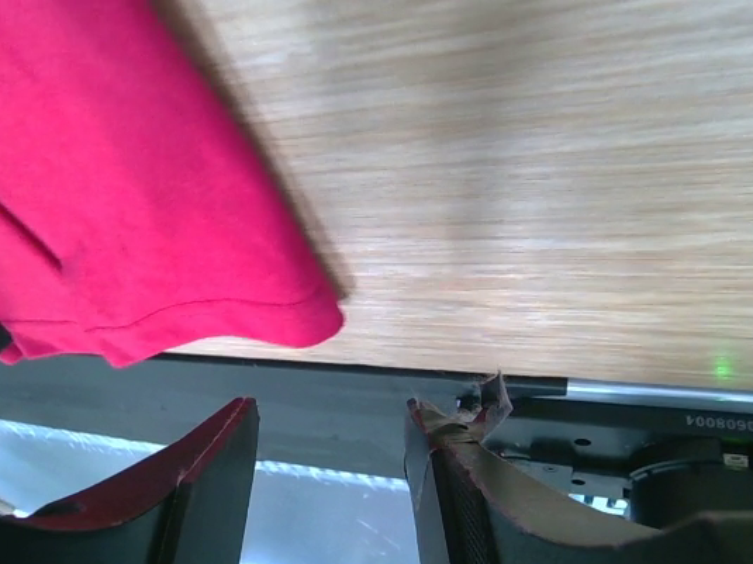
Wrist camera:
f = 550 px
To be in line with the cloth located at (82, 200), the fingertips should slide 8 centimeters left.
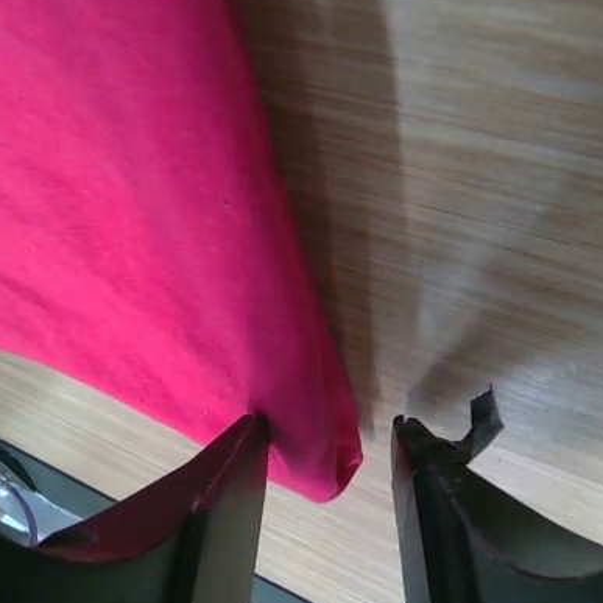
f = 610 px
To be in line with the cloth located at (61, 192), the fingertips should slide 6 centimeters left.
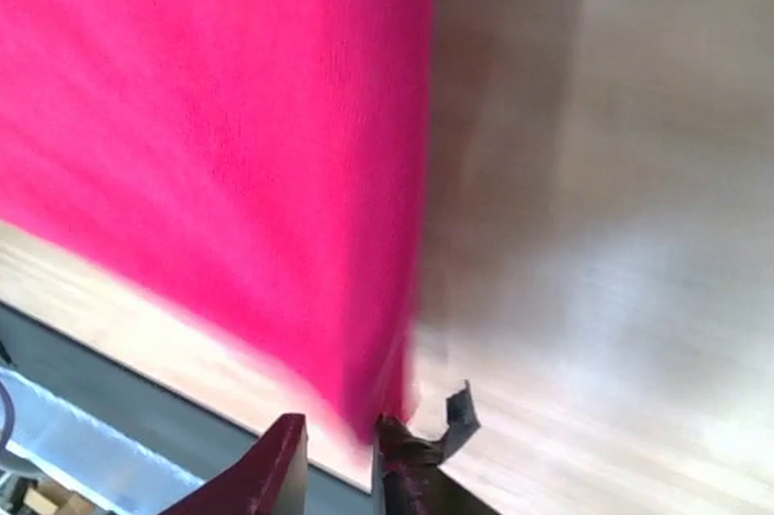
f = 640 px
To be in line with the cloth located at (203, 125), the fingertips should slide 3 centimeters left.
